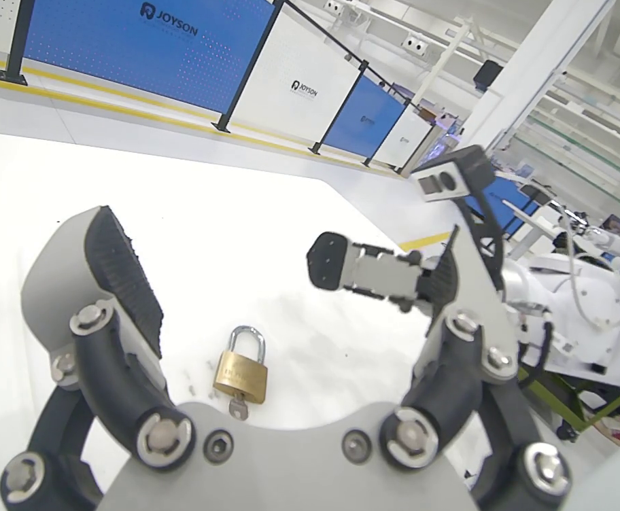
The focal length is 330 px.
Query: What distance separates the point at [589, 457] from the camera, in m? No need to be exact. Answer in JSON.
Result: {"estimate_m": 1.8}
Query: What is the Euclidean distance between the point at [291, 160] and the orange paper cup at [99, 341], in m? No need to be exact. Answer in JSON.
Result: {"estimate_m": null}
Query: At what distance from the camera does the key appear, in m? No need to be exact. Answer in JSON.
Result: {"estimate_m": 0.3}
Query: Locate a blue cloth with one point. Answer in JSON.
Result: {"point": null}
